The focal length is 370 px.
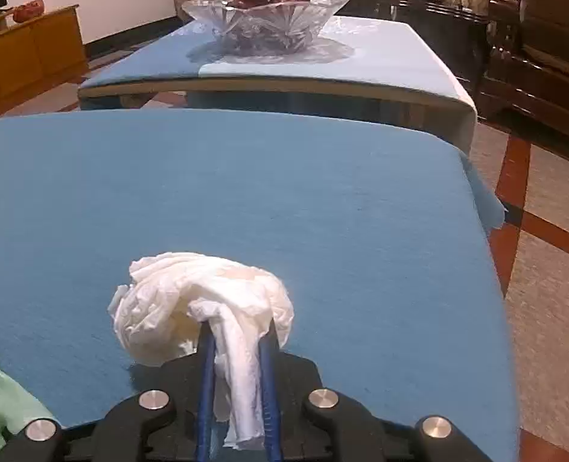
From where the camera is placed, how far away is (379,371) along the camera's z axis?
155 millimetres

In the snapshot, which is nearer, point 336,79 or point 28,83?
point 336,79

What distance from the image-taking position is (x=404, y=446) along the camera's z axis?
0.222 feet

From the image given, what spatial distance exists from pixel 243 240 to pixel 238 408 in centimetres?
13.1

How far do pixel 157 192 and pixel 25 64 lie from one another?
2743mm

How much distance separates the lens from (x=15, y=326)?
0.164 meters

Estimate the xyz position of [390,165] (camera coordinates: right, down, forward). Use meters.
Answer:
(0.085, -0.051, 0.283)

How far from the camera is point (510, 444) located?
0.122 meters

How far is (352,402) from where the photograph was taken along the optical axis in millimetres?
75

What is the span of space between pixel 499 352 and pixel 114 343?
0.634ft

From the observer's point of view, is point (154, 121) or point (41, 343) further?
point (154, 121)

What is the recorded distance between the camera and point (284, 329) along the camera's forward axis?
0.412 ft

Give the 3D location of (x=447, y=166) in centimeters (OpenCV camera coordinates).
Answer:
(13.7, -5.3, 28.6)

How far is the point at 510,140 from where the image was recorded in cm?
142.0

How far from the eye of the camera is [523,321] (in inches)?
28.88

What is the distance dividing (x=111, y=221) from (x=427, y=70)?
48.7 cm

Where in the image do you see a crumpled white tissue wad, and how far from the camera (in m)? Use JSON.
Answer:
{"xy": [200, 305], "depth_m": 0.122}

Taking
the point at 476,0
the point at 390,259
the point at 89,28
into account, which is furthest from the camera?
the point at 89,28
